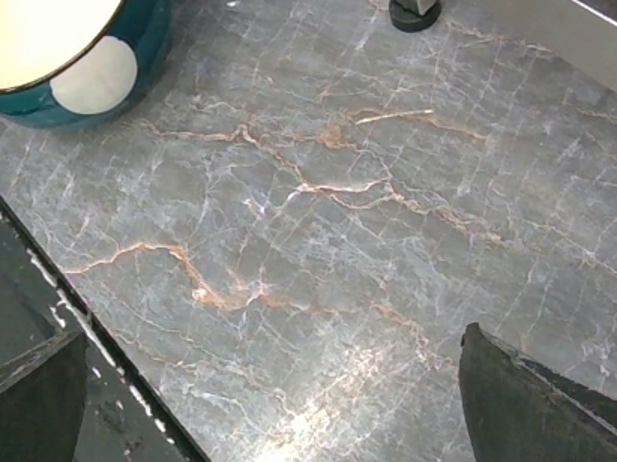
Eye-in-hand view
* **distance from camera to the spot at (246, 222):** 292 mm
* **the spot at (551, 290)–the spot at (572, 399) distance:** 151 mm
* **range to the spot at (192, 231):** 299 mm
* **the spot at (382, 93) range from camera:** 299 mm
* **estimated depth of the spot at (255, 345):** 268 mm
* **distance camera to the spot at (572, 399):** 100 mm
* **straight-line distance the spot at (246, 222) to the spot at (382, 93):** 84 mm
